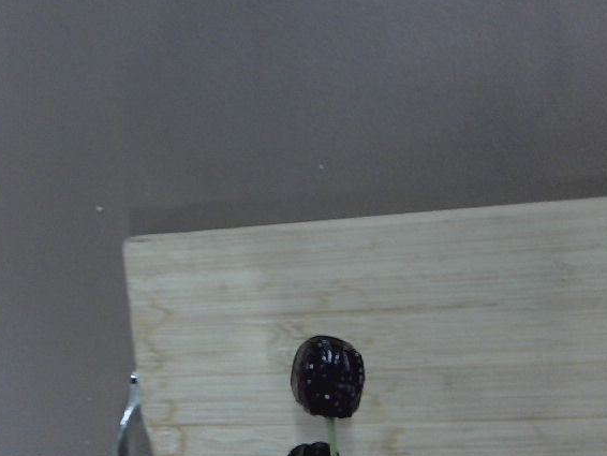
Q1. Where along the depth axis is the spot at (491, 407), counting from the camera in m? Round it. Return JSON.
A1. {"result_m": 0.22}

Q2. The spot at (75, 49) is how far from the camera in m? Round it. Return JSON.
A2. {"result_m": 0.24}

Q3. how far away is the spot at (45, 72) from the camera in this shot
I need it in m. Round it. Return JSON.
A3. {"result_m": 0.25}

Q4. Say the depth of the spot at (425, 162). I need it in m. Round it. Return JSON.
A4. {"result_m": 0.22}

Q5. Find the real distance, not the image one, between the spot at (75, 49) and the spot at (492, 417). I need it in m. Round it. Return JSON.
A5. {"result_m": 0.26}

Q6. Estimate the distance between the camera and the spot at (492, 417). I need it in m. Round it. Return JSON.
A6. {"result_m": 0.22}

